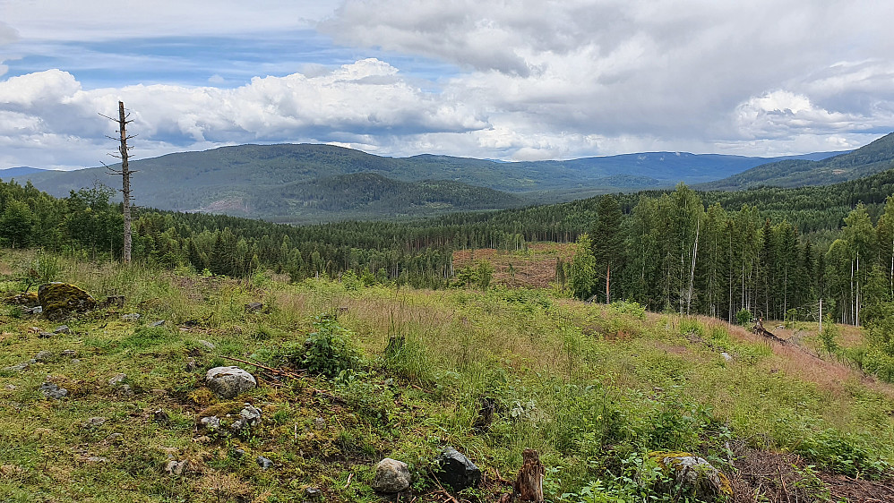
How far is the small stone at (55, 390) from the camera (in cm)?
450.0
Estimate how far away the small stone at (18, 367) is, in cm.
492.6
